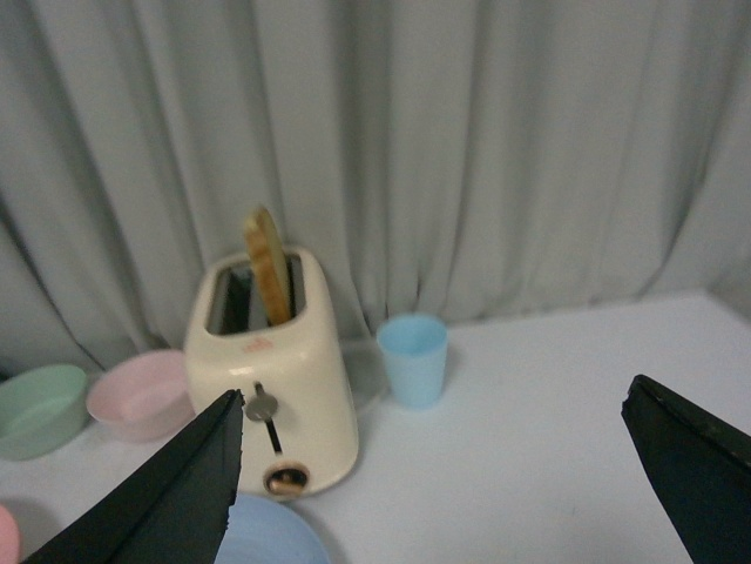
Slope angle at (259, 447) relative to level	86 deg
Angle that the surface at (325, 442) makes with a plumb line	5 deg
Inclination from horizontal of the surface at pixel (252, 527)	43 deg
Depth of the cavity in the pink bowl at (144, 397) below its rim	4.2 centimetres
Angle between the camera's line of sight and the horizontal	30 deg
